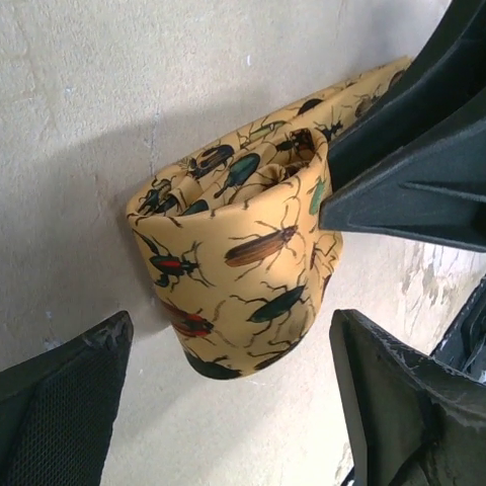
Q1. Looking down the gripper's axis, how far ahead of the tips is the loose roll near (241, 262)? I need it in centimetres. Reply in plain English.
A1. In the gripper's forward direction, the gap from the tips to the loose roll near (241, 262) measures 0.9 centimetres.

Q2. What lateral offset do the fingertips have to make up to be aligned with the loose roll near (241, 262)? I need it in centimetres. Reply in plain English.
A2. The lateral offset of the loose roll near (241, 262) from the gripper fingertips is 0.1 centimetres right.

